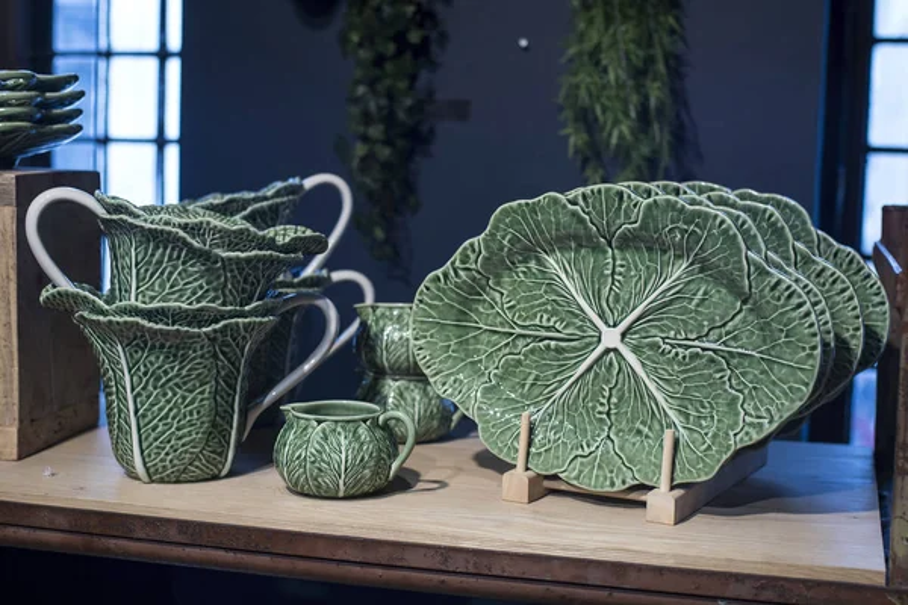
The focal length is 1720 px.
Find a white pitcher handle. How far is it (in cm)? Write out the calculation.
Location: (309, 360)
Endpoints: (244, 439), (330, 301)
Span in pixels = sqrt((330 - 244)^2 + (439 - 301)^2) = 163 px
Physical span ≈ 15.4 cm
Distance = focal length * physical span / span in pixels = 1720 * 15.4 / 163 = 162.5 cm
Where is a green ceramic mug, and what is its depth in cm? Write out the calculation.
Location: (339, 448)
Endpoints: (274, 451), (415, 443)
Span in pixels = sqrt((415 - 274)^2 + (451 - 443)^2) = 141 px
Physical span ≈ 12.4 cm
Distance = focal length * physical span / span in pixels = 1720 * 12.4 / 141 = 151.3 cm
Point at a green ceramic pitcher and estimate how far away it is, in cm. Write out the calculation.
Location: (180, 377)
Endpoints: (102, 377), (326, 356)
Span in pixels = sqrt((326 - 102)^2 + (377 - 356)^2) = 225 px
Physical span ≈ 20.1 cm
Distance = focal length * physical span / span in pixels = 1720 * 20.1 / 225 = 153.7 cm
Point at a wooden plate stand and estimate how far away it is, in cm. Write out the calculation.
Location: (656, 499)
Endpoints: (501, 481), (758, 469)
Span in pixels = sqrt((758 - 501)^2 + (481 - 469)^2) = 257 px
Physical span ≈ 22.8 cm
Distance = focal length * physical span / span in pixels = 1720 * 22.8 / 257 = 152.6 cm
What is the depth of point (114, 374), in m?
1.547
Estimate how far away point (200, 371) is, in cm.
153.7
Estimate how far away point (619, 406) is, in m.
1.527
